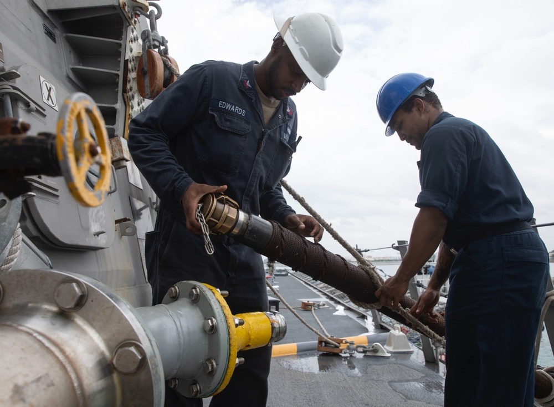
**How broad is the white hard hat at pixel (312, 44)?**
21 centimetres

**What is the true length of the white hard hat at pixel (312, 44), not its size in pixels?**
31 centimetres

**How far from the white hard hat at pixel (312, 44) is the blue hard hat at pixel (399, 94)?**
47 centimetres

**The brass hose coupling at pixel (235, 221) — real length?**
26 centimetres

